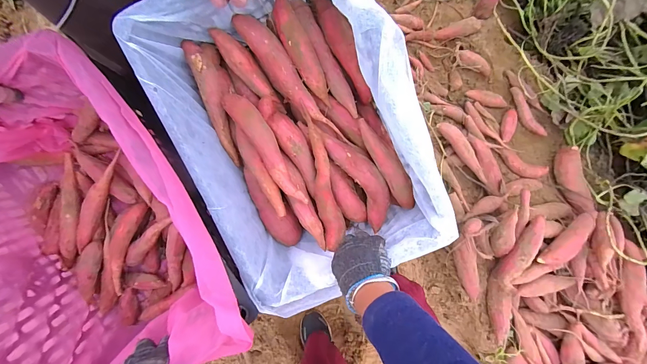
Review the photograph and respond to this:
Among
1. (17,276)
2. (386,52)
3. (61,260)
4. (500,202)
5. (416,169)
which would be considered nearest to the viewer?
(386,52)

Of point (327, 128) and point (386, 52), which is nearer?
point (386, 52)

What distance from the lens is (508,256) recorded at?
80.7 centimetres

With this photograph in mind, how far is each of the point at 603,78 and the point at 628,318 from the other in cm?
68.1

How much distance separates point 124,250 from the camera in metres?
0.574

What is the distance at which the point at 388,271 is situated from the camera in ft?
1.386

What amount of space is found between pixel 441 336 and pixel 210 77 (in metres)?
0.502

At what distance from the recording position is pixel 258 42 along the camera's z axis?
486 millimetres

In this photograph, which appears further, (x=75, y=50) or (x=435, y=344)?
(x=75, y=50)

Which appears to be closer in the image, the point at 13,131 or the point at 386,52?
the point at 386,52

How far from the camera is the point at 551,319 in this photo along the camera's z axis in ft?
2.808

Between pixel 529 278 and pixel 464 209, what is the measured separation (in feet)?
0.815

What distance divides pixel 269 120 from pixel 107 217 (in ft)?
1.249

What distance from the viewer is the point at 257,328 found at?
888mm

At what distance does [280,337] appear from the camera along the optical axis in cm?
91.3

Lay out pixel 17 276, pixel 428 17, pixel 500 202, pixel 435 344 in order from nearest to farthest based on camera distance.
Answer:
1. pixel 435 344
2. pixel 17 276
3. pixel 500 202
4. pixel 428 17

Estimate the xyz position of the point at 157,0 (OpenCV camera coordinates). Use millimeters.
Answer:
(-230, -251, 405)

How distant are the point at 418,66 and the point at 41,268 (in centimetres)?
100.8

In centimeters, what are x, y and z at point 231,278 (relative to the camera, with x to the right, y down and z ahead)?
(-14.2, 14.9, 45.2)

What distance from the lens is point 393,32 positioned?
0.387 meters

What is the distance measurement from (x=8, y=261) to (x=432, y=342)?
67.2cm

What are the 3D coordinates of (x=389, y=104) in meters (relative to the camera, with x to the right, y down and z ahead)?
(0.092, -0.108, 0.412)

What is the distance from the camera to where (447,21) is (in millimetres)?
957
